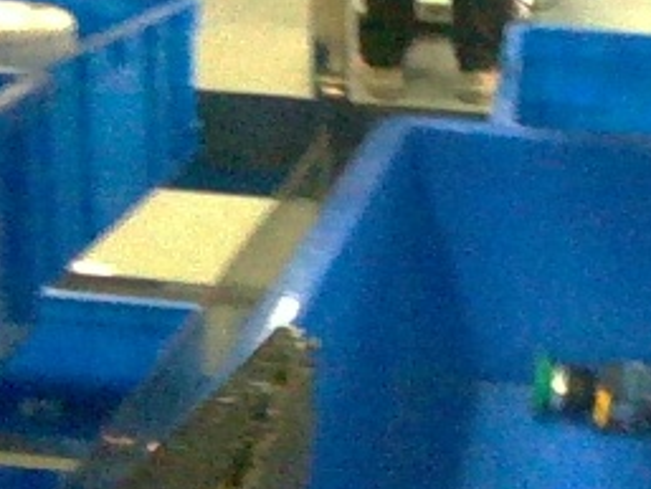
Distance, the small green-capped button at x=599, y=393 to pixel x=335, y=34?

About 50.8 cm.

I need to know: is the small green-capped button at x=599, y=393 over 100 cm from the camera? (yes/no)

No.

From where the camera is, is pixel x=459, y=388 the more distant one compared to pixel x=183, y=485? (yes/no)

Yes.

